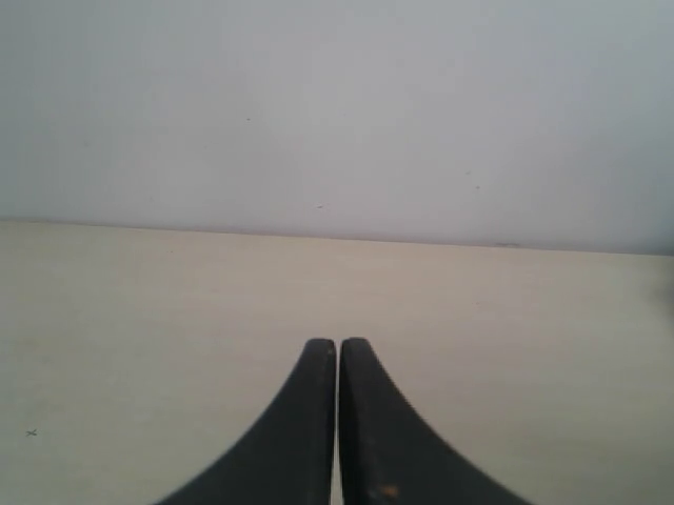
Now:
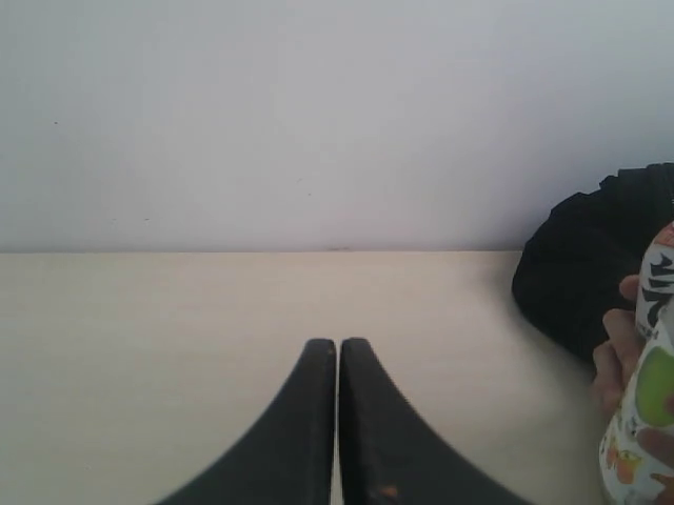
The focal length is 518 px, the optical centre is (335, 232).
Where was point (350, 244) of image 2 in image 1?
[519, 240]
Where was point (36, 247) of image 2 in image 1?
[230, 228]
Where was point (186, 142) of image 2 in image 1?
[362, 136]
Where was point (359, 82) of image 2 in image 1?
[543, 71]
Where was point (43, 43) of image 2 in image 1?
[244, 48]
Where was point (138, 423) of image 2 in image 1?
hidden
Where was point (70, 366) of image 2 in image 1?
[260, 338]
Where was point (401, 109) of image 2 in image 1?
[590, 99]
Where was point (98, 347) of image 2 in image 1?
[282, 324]
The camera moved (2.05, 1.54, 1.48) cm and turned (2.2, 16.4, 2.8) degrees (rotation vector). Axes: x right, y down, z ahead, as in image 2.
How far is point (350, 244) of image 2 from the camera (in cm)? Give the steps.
Match in image 1: (519, 240)
Lens distortion: small
Without the rotation = (519, 240) rotated by (-2.2, -16.4, -2.8) degrees = (364, 254)
Disparity in x = 364 - 350 = 14 px
Pixels from centre = 364 - 335 = 29 px
Depth = (focal length * move right - pixels from centre * move ahead) / disparity = (518 * 2.05 - 29 * 1.48) / 14 = (1061.9 - 42.92) / 14 = 1018.98 / 14 = 72.8 cm
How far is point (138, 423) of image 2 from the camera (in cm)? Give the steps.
Match in image 1: hidden, so can't triangulate
Depth by eye: about 40.9 cm
